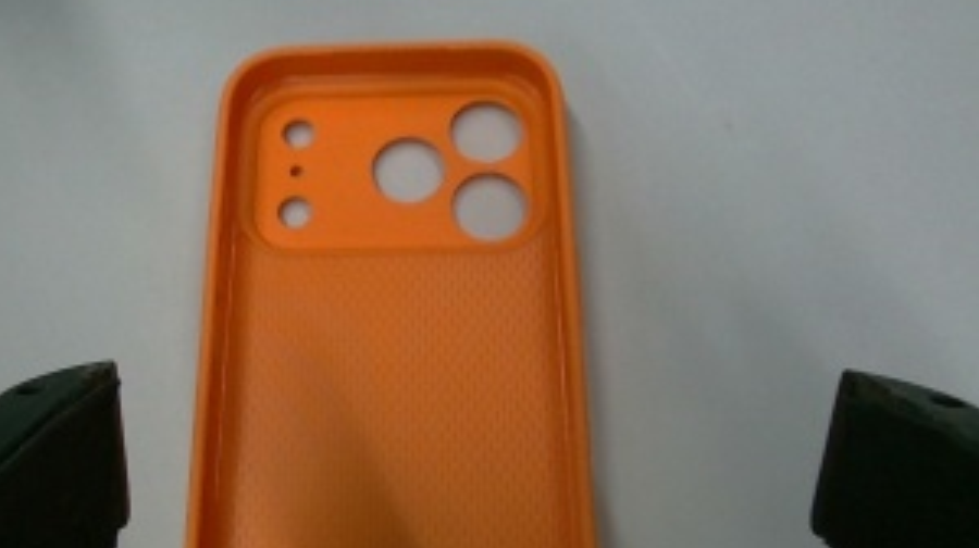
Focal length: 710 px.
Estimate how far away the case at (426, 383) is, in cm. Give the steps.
Real span ≈ 7.8 cm
Edge pixels: (197, 383), (582, 383)
Apparent span = 582 - 197 = 385 px
Distance = focal length × real span / apparent span = 710 × 7.8 / 385 = 14.4 cm
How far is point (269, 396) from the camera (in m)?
0.149
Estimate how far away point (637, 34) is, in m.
0.176
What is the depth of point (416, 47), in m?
0.164
